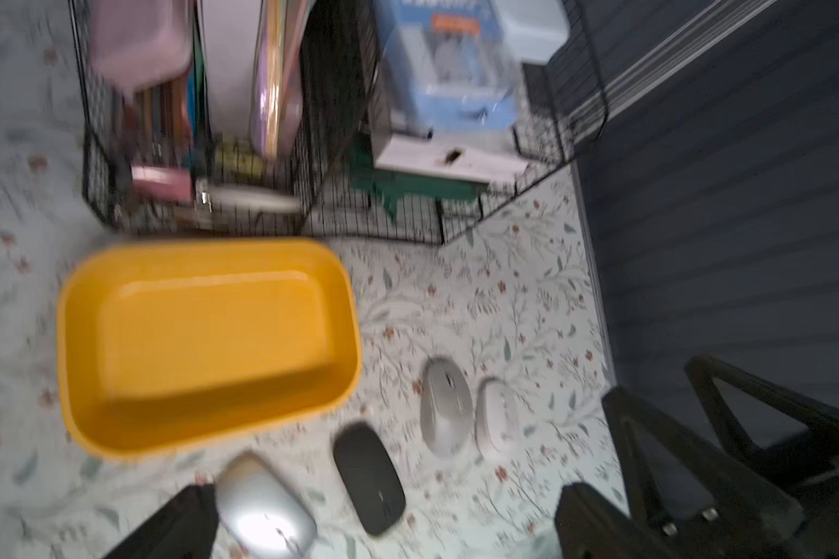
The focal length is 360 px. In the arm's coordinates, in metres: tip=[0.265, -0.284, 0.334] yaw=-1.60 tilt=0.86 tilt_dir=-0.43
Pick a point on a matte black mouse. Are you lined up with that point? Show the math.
Matte black mouse: at (373, 487)
Where the gripper would land if lowered straight down: (253, 439)
Gap right in the image ≈ 0.131 m
Gap up in the image ≈ -0.049 m
Image right, in the arm's axes = (cos(yaw), sin(yaw)) = (cos(-1.60), sin(-1.60)) = (-0.029, -1.000)
Image up, in the arm's axes = (-sin(yaw), cos(yaw)) = (1.000, -0.029)
Move = gap right * image right + gap up * image up = 0.131 * (-0.029, -1.000) + (-0.049) * (1.000, -0.029) = (-0.053, -0.130) m
Goal = tip + move = (0.265, -0.284) + (-0.053, -0.130) = (0.212, -0.414) m
Distance to move = sqrt((-0.053)^2 + (-0.130)^2) = 0.140 m
Lined up (within 0.02 m)? 0.140 >= 0.02, so no
